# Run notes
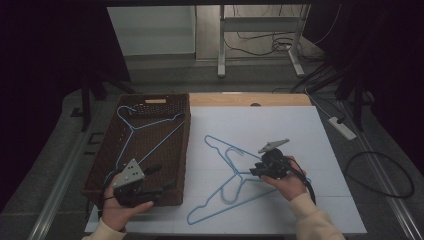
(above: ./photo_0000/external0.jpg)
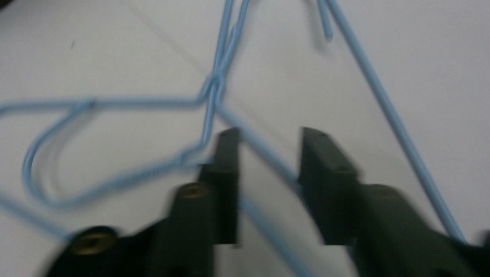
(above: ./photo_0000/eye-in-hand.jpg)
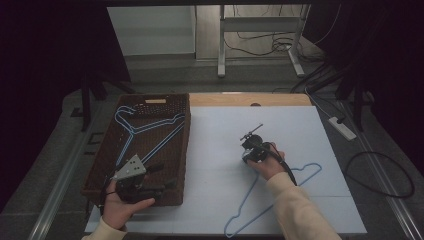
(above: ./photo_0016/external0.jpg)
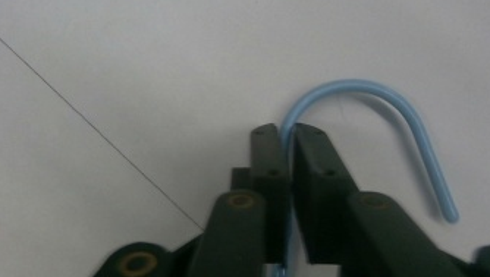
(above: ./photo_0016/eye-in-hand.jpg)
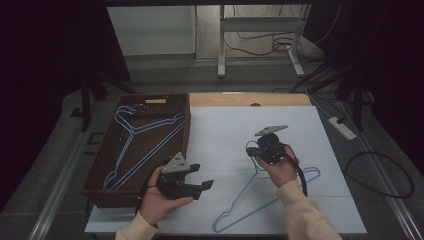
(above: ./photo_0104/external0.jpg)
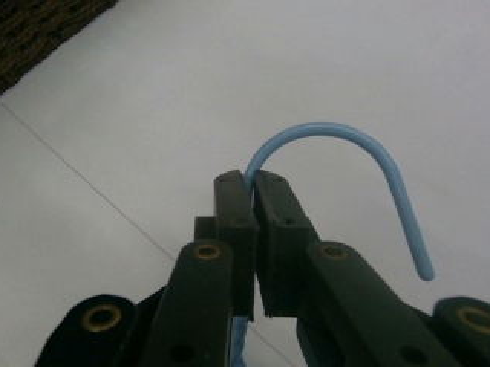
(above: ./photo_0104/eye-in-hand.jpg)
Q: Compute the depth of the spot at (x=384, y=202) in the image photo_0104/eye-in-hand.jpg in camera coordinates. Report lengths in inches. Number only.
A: 7.3
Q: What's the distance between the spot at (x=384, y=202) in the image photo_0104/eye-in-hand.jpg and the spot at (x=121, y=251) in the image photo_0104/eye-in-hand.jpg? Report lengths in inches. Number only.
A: 5.7
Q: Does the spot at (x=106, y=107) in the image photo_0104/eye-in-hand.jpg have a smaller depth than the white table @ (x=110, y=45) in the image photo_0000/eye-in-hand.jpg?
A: no
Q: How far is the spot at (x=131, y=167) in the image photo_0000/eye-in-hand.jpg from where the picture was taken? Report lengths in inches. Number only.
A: 5.9
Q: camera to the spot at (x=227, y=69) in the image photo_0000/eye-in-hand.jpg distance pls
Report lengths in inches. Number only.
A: 6.4
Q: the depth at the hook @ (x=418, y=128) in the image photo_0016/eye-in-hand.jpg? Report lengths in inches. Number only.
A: 4.2
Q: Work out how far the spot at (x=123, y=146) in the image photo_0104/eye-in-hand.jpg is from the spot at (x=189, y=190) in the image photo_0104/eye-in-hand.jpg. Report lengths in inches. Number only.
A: 2.1
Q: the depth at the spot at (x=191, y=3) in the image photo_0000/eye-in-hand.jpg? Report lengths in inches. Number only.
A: 7.1
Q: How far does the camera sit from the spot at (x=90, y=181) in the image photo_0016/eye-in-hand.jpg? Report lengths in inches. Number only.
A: 4.6
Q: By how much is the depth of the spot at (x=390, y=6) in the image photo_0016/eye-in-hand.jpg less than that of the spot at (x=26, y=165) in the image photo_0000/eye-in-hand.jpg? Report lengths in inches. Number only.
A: 1.7
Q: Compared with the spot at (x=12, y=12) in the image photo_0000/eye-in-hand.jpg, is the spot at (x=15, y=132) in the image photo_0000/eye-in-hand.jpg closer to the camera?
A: yes
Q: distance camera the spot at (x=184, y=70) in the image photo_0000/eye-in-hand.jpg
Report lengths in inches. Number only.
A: 6.5
